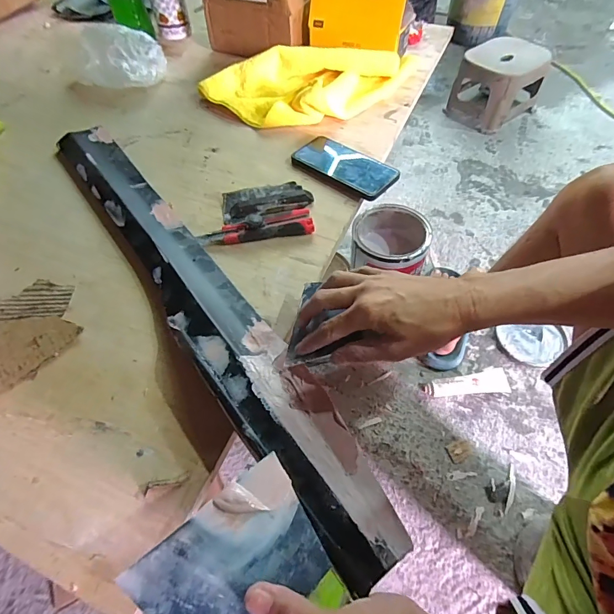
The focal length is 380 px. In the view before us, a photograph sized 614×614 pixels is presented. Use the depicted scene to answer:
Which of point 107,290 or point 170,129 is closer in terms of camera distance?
point 107,290

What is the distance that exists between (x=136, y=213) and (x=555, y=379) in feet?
2.019

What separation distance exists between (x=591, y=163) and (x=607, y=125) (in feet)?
0.792

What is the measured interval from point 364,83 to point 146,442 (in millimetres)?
728

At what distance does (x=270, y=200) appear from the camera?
55.3 centimetres

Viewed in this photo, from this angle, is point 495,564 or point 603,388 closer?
point 603,388

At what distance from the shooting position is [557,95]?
4.627ft

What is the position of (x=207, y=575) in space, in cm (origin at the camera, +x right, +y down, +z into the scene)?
(-6.0, 16.2, 23.0)

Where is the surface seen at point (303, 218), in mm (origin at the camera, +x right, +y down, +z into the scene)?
(-4, -123, 527)

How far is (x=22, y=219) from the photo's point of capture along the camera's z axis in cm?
56.6

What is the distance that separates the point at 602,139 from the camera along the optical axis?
126.1cm

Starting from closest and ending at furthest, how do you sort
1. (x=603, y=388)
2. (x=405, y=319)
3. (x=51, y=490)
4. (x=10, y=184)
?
(x=405, y=319) < (x=51, y=490) < (x=603, y=388) < (x=10, y=184)

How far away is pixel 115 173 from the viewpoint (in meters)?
0.586

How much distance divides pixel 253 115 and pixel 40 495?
2.088ft

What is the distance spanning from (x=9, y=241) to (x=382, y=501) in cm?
59.3

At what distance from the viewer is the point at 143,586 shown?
0.221 metres

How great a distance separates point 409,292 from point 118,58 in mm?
769

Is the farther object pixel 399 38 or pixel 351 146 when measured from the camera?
pixel 399 38

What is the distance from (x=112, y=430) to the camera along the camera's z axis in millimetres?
380

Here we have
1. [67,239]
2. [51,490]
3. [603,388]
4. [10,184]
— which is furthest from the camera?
[10,184]

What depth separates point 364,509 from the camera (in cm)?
31.0

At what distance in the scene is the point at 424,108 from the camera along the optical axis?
4.698 feet

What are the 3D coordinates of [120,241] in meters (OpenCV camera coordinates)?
(-0.255, -0.089, 0.521)
